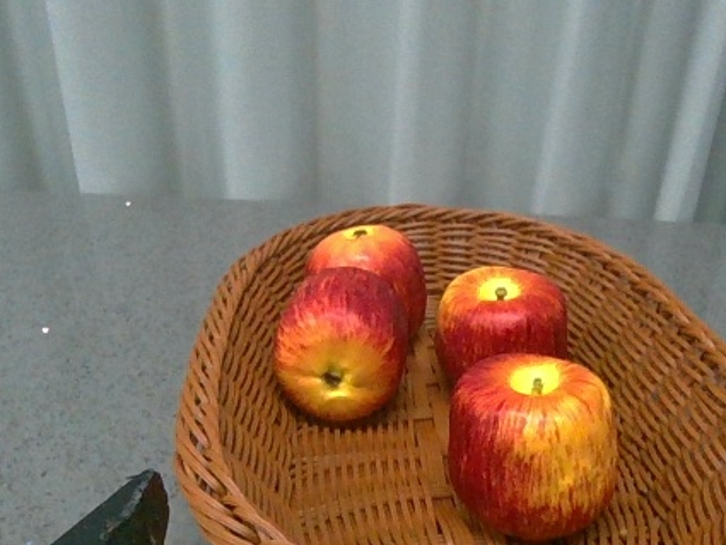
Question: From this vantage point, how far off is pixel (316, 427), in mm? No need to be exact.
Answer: 333

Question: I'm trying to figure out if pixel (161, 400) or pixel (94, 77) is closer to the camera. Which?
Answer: pixel (161, 400)

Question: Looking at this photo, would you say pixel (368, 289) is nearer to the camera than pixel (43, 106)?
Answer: yes

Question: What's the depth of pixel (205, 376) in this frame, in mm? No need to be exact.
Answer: 279

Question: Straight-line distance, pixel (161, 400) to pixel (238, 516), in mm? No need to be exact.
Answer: 184

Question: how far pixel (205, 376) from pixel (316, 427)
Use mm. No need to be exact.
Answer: 77

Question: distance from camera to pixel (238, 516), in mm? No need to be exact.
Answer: 203

